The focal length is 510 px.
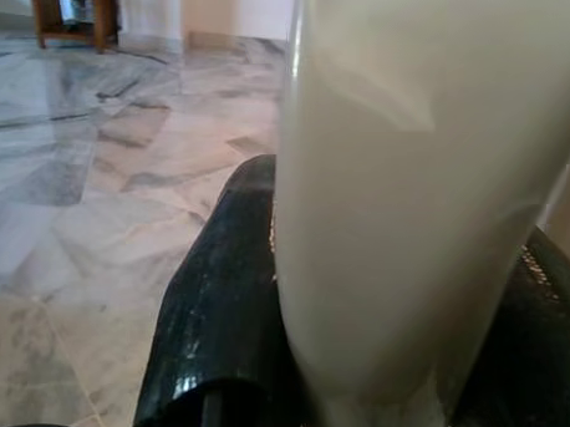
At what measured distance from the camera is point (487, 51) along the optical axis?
52 mm

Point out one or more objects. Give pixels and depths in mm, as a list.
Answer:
- dustpan handle (437, 135): 57 mm

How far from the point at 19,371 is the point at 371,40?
1.081 meters

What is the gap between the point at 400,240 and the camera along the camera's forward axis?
0.207 ft

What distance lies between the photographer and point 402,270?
0.065m

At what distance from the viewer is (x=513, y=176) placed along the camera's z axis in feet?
0.188

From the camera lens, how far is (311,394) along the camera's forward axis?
2.60 inches

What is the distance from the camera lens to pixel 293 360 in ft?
0.213

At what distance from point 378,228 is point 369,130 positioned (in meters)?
0.013

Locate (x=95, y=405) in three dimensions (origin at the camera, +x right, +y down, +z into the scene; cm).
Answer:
(-33.7, 33.9, 91.6)

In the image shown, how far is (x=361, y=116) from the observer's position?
0.058 m

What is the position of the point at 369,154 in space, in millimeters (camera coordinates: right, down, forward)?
(10, -7, 60)

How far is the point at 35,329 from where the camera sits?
104.2cm

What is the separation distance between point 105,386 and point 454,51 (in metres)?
1.019
